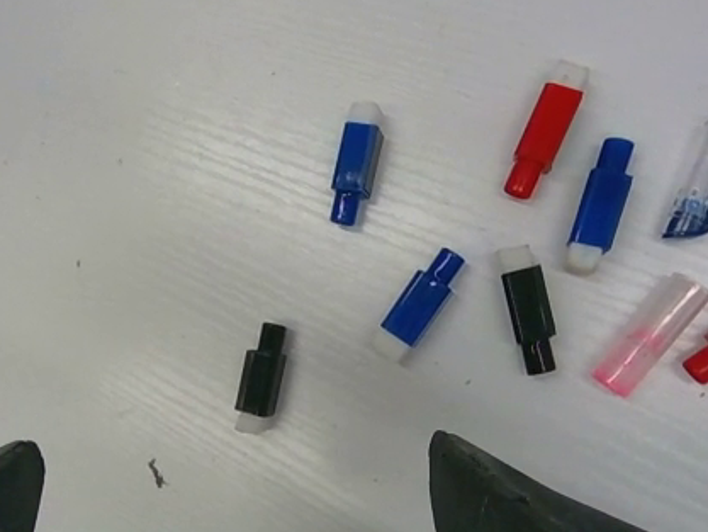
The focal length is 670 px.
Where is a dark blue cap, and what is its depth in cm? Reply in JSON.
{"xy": [428, 289], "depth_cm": 21.7}
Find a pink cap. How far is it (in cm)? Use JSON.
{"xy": [673, 303], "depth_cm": 19.4}
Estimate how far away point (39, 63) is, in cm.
28.1
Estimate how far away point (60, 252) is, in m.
0.280
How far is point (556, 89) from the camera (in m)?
0.200
